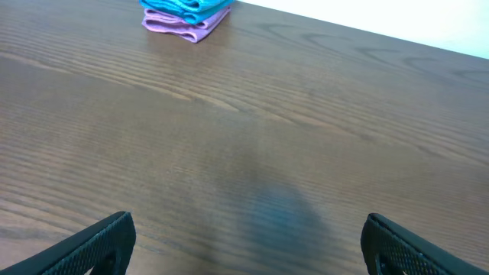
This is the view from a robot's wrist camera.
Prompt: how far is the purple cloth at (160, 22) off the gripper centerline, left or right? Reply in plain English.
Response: Laterally, the purple cloth at (160, 22) lies away from the gripper tips by 141 mm left.

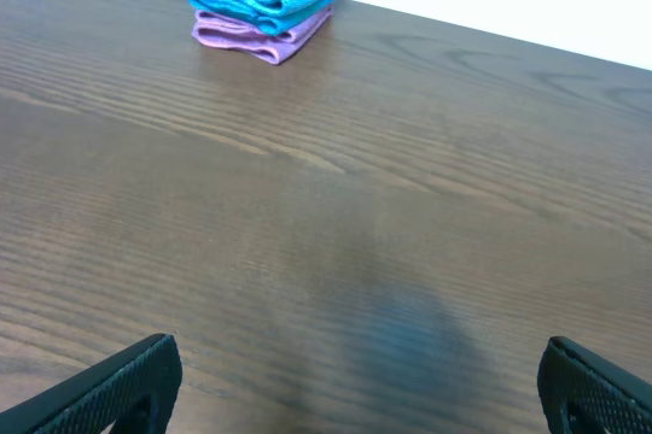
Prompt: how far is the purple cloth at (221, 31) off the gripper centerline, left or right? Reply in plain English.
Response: Laterally, the purple cloth at (221, 31) lies away from the gripper tips by 141 mm left.

